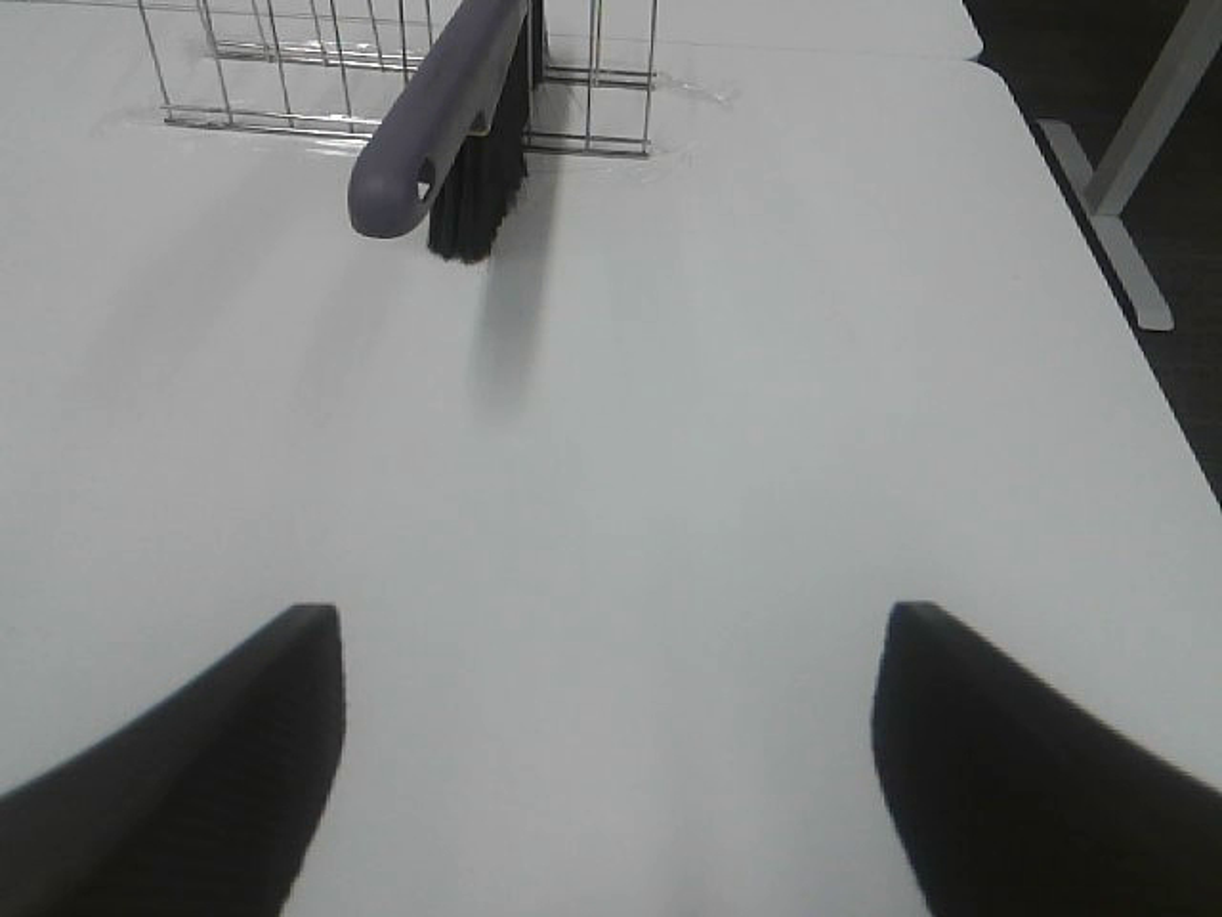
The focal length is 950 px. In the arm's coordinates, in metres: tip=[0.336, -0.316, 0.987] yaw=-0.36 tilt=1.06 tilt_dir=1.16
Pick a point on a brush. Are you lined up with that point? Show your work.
Brush: pixel (449, 125)
Spot straight below the gripper: below the picture
Offset right in the picture ≈ -0.051 m
Offset up in the picture ≈ 0.291 m
Picture right, in the arm's axes = (cos(yaw), sin(yaw)) = (cos(-0.36), sin(-0.36)) = (0.936, -0.352)
Picture up, in the arm's axes = (-sin(yaw), cos(yaw)) = (0.352, 0.936)
Move = offset right × picture right + offset up × picture up = -0.051 × (0.936, -0.352) + 0.291 × (0.352, 0.936) = (0.055, 0.290) m
New position = tip + move = (0.336, -0.316) + (0.055, 0.290) = (0.391, -0.026) m
Distance to move = √(0.055² + 0.290²) = 0.295 m
Lined up (within 0.02 m)? 0.295 ≥ 0.02, so no
